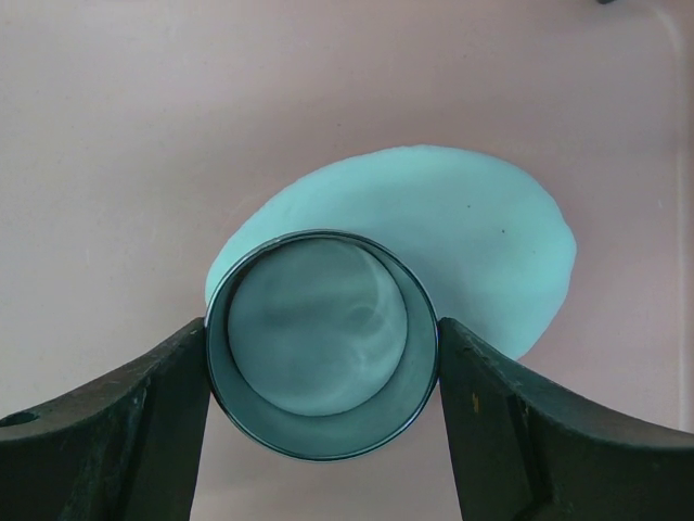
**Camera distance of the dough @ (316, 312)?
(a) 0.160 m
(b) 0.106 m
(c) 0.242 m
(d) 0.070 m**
(a)

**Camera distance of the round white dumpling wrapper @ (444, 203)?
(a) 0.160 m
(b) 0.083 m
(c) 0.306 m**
(a)

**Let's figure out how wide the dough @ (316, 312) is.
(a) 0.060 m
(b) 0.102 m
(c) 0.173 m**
(a)

